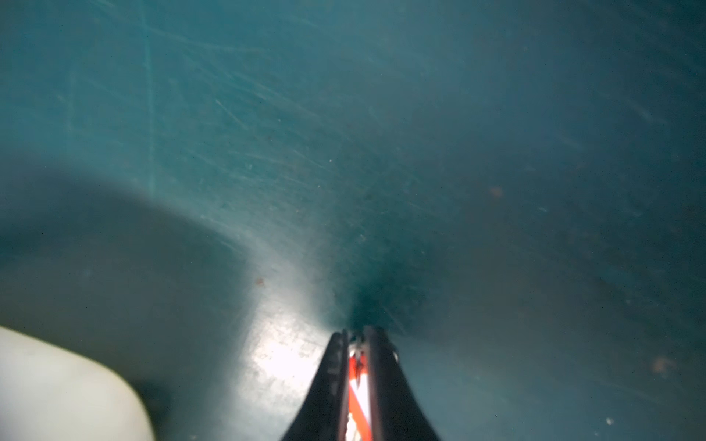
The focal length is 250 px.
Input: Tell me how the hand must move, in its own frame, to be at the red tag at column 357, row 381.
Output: left 2mm, down 5mm, back 5mm
